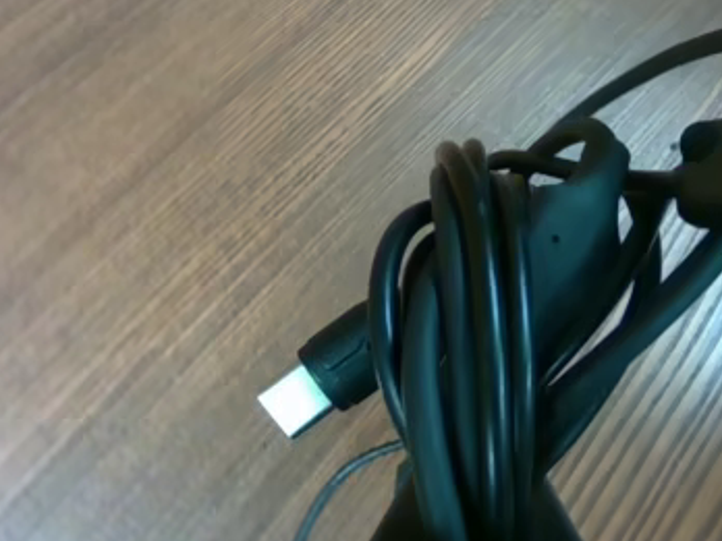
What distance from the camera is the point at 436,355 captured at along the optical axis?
0.082 metres

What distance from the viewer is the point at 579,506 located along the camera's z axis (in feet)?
0.907

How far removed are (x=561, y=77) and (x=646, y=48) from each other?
56mm

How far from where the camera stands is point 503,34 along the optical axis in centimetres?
33.3

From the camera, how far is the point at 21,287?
28.4cm

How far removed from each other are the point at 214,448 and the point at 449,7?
23.3 cm

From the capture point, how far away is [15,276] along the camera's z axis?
0.285m

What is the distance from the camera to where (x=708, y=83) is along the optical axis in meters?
0.338

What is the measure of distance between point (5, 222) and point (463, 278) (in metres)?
0.256

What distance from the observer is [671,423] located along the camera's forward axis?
0.947ft

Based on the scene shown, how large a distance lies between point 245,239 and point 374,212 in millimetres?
56

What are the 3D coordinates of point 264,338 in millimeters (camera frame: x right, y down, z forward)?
(-38, 28, 286)

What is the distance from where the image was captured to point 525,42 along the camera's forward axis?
334 mm

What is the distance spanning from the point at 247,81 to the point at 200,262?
86 mm

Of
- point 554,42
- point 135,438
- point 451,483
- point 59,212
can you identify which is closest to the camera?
point 451,483

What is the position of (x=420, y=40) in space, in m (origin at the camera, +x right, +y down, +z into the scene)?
(0.029, -0.113, 0.328)

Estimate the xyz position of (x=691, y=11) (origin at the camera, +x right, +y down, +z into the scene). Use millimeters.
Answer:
(185, -146, 349)

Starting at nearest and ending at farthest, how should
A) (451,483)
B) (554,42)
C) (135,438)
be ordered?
(451,483) → (135,438) → (554,42)

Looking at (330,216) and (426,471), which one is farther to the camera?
(330,216)

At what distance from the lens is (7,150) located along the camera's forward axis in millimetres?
298

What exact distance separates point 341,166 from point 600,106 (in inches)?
5.29

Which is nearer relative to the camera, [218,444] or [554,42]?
[218,444]
